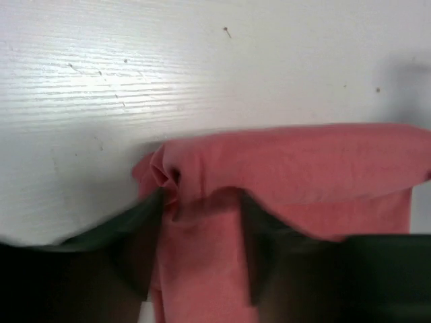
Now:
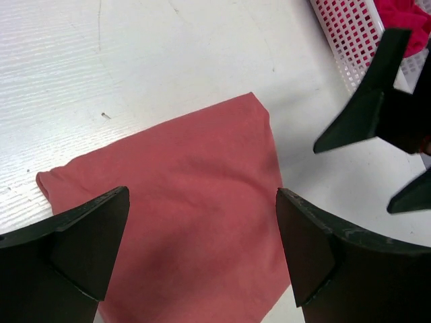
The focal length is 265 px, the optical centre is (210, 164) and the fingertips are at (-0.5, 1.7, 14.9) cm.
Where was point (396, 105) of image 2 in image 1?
out of view
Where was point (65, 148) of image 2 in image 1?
[172, 51]
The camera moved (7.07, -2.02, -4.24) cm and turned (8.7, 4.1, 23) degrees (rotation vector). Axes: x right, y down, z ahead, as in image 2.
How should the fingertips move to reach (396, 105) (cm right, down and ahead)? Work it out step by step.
In image 1: out of view, so can't triangulate
Depth ~ 24.0 cm
Right of the camera ~ 17.1 cm
Down from the camera ~ -5.3 cm
Offset = (right, down, depth) - fingertips = (17.1, -5.3, 24.0) - (-0.5, 1.7, 14.9) = (17.6, -7.0, 9.1) cm
Between the fingers? no
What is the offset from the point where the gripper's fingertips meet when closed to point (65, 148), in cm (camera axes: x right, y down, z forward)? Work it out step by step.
In image 1: (172, 51)
Lens distortion: small
Corrected for the turn = (172, 51) rotated by (-8.7, -4.1, -23) degrees = (123, 120)
Parallax in x = 123 - 65 = 58 px
Pixels from centre = 123 - 210 = -87 px
Depth = (focal length * move right - pixels from centre * move ahead) / parallax = (265 * 7.07 - (-87) * (-4.24)) / 58 = (1873.55 - 368.88) / 58 = 1504.67 / 58 = 25.9 cm
Right of the camera = (x - centre x) * depth / focal length = (65 - 210) * 25.9 / 265 = -14.2 cm
Down from the camera = (y - centre y) * depth / focal length = (148 - 164) * 25.9 / 265 = -1.6 cm
Offset = (right, down, depth) - fingertips = (-14.2, -1.6, 25.9) - (-0.5, 1.7, 14.9) = (-13.7, -3.3, 11.0) cm
Between the fingers? no
